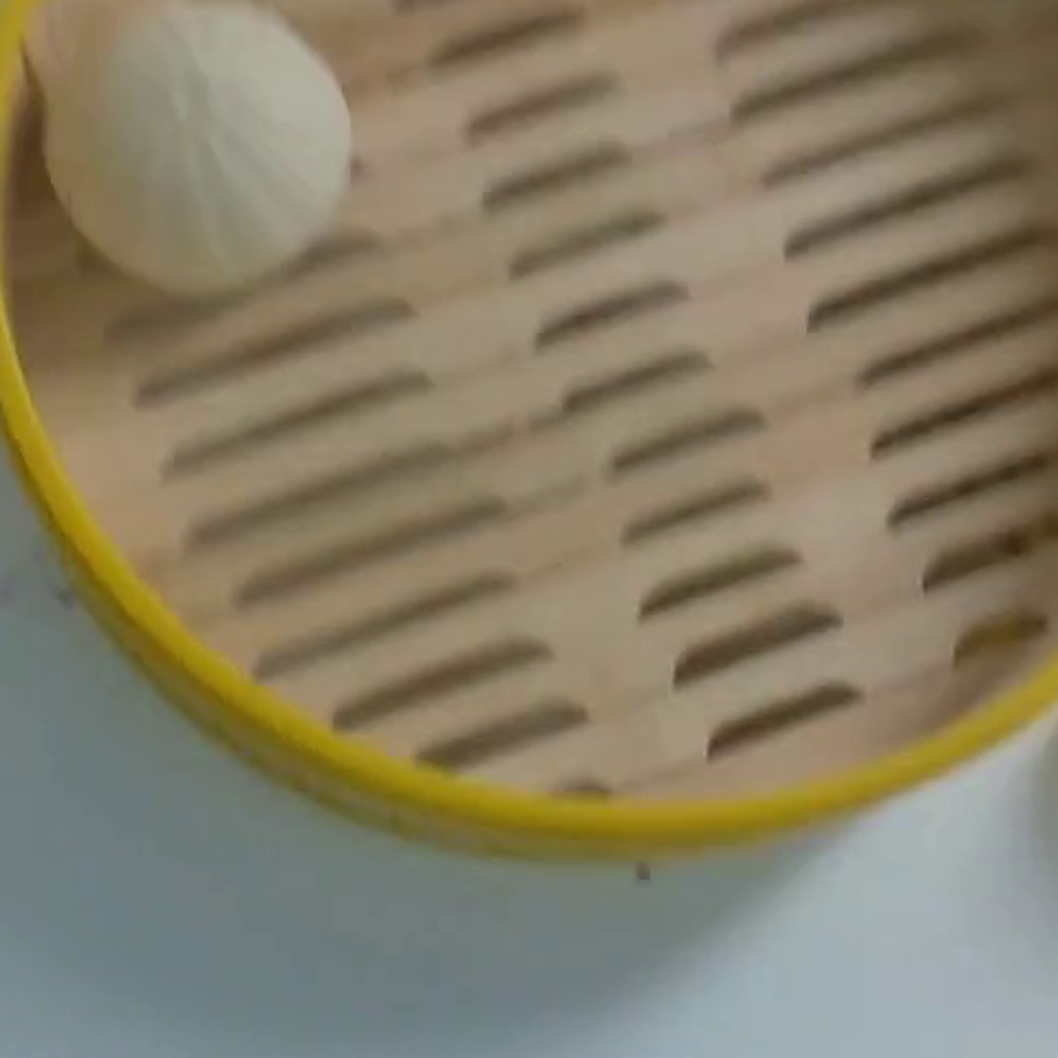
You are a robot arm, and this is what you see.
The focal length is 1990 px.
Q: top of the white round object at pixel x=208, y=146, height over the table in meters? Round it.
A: 0.06 meters
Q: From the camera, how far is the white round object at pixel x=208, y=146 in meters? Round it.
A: 0.33 meters
